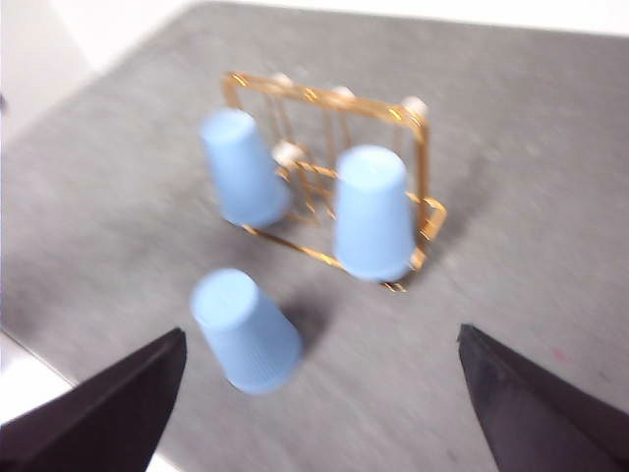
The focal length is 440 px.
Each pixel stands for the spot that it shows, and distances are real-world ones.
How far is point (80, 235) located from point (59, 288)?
8.7 cm

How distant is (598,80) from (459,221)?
31.2 centimetres

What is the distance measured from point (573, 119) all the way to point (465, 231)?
9.04 inches

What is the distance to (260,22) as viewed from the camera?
91.7cm

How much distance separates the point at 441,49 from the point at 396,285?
455 mm

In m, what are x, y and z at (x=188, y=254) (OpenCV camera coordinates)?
(-0.170, 0.025, 0.561)

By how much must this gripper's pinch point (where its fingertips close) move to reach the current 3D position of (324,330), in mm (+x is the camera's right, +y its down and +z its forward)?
(2, 70, 334)

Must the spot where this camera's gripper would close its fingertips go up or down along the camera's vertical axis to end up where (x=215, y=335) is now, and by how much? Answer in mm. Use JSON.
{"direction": "down", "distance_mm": 55}

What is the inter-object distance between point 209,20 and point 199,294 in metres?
0.800

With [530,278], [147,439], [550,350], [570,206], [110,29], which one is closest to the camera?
[147,439]

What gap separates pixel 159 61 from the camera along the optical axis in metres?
0.898

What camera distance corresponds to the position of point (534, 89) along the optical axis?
62.2 cm

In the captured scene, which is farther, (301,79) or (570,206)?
(301,79)

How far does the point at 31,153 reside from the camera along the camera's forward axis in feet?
2.549

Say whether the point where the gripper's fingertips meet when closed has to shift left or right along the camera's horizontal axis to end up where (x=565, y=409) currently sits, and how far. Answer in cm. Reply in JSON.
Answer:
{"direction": "right", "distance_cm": 4.2}

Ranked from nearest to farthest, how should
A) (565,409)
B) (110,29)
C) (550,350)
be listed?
(565,409), (550,350), (110,29)

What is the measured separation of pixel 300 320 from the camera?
1.549ft

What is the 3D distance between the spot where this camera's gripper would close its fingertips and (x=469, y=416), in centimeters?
31.2

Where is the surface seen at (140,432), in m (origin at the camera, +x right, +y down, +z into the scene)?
(-0.040, 0.043, 0.097)

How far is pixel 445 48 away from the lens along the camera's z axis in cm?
72.9

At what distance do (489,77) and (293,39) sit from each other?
0.382 metres

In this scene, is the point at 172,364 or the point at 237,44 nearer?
the point at 172,364

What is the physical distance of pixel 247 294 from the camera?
37.2 cm

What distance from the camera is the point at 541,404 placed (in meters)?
0.083

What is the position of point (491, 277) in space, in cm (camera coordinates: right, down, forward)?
(17.4, 4.4, 45.7)

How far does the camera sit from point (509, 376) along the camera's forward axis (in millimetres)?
93
